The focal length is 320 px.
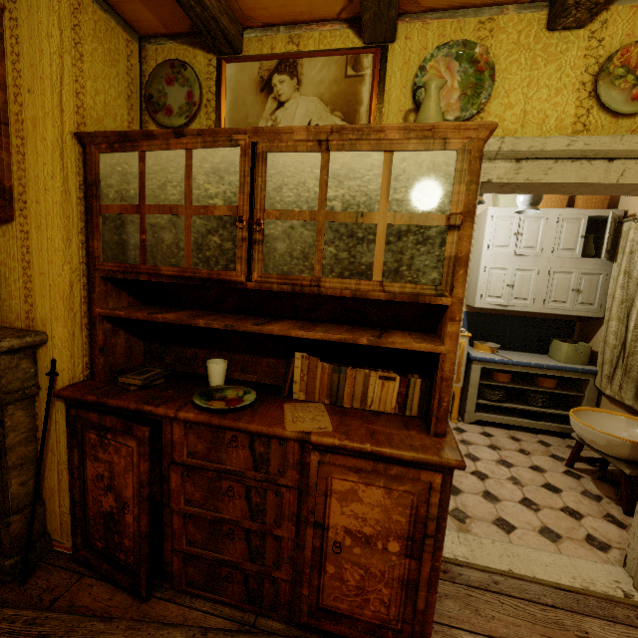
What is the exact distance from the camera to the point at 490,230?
3.56 meters

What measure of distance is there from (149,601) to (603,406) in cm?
425

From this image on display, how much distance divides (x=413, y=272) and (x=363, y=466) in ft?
2.66

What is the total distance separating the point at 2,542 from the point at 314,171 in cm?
237

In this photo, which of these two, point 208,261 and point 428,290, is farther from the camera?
point 208,261

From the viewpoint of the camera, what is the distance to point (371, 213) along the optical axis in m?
1.31

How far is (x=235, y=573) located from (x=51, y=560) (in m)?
1.05

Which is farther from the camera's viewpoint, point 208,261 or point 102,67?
point 102,67

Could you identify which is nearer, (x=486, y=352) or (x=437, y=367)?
(x=437, y=367)

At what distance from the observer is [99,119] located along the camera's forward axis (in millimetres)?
1665

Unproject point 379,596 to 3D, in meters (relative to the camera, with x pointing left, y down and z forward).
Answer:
(-0.26, 1.19, 1.36)

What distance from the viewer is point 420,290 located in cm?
130

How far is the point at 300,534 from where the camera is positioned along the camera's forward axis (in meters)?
1.41

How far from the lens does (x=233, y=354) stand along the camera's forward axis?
191cm

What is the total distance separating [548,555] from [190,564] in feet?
6.75

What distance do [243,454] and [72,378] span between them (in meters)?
1.01

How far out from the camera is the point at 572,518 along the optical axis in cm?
229

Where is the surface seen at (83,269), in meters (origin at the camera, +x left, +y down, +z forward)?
(1.23, -0.26, 1.66)

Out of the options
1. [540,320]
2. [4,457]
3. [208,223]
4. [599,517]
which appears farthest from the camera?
[540,320]

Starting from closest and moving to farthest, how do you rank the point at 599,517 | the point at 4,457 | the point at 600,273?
the point at 4,457
the point at 599,517
the point at 600,273

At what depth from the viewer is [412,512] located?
129cm

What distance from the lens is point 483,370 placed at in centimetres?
411

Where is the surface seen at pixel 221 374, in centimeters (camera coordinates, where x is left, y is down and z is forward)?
(53, 30, 175)
